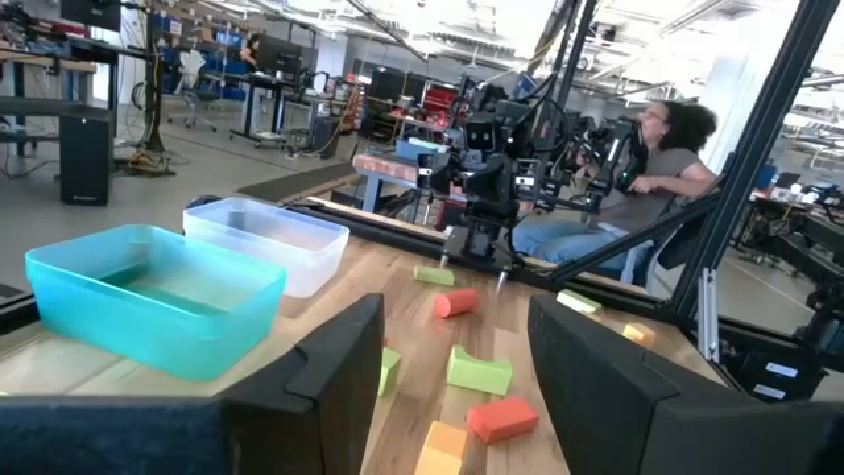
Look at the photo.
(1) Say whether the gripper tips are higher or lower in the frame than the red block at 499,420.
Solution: higher
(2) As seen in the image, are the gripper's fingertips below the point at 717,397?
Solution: no
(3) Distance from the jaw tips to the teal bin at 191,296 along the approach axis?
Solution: about 31.7 centimetres
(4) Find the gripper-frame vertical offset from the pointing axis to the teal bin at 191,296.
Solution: 15.9 centimetres down
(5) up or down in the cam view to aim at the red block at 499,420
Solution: down
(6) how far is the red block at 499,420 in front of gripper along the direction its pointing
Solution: about 19.9 centimetres
